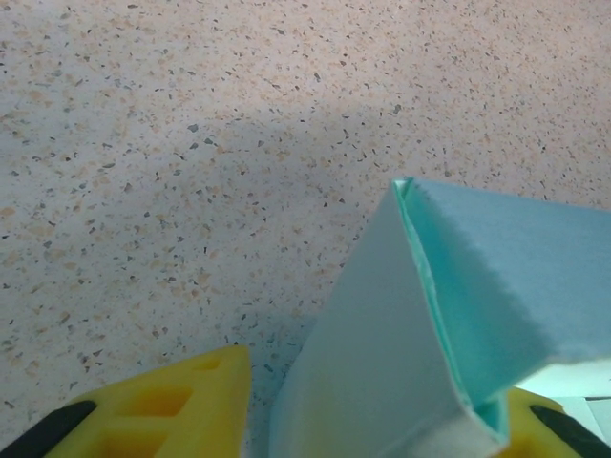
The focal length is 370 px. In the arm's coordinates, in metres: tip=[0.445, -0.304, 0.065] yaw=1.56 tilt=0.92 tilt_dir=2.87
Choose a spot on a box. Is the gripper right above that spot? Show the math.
Box: at (495, 276)
Where the gripper would land: (310, 364)
Error right in the image ≈ 0.011 m
Error up in the image ≈ 0.010 m
Image right, in the arm's axes = (cos(yaw), sin(yaw)) = (cos(1.56), sin(1.56)) = (0.011, 1.000)
Image up, in the arm's axes = (-sin(yaw), cos(yaw)) = (-1.000, 0.011)
Move = error right * image right + error up * image up = 0.011 * (0.011, 1.000) + 0.010 * (-1.000, 0.011) = (-0.010, 0.011) m
Goal = tip + move = (0.445, -0.304) + (-0.010, 0.011) = (0.435, -0.293) m
Length of the move = sqrt((-0.010)^2 + 0.011^2) = 0.015 m
Lined up (within 0.02 m)? 0.015 < 0.02, so yes
